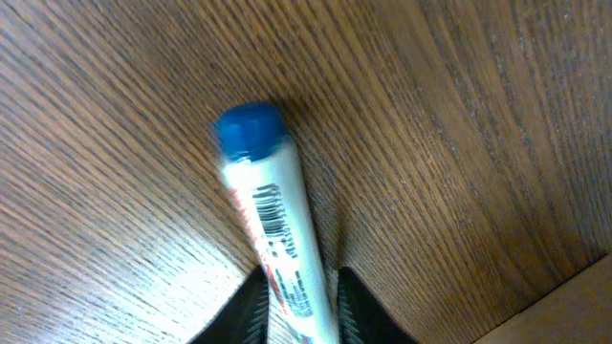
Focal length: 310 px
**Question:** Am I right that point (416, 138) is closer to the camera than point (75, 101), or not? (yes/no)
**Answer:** No

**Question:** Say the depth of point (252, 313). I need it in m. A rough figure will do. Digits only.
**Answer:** 0.07

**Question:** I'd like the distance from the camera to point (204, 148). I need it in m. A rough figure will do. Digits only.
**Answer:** 0.07

